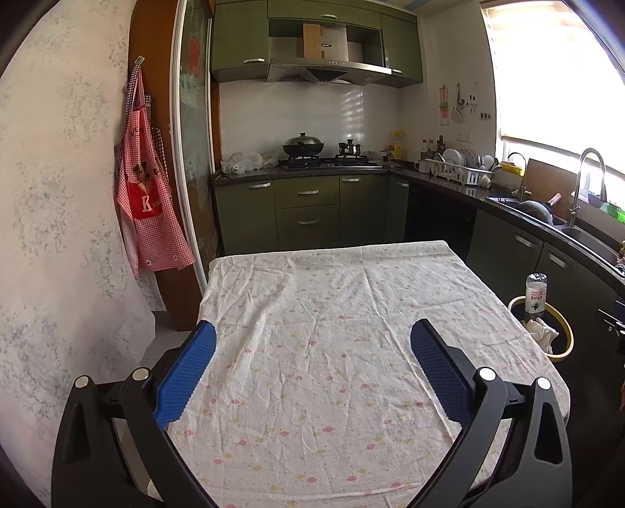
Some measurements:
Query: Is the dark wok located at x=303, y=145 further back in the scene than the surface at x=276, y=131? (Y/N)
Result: N.
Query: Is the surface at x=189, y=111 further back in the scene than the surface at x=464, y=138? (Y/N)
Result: N.
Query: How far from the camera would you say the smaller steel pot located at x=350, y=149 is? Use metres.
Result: The smaller steel pot located at x=350, y=149 sits 1.77 meters from the camera.
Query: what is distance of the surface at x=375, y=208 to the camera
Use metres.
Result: The range from the camera to the surface at x=375, y=208 is 1.77 meters.
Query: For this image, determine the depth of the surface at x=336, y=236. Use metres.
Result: Looking through the camera, the surface at x=336, y=236 is about 1.80 meters away.
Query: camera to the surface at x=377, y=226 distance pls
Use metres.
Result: The distance between the camera and the surface at x=377, y=226 comes out to 1.84 meters.
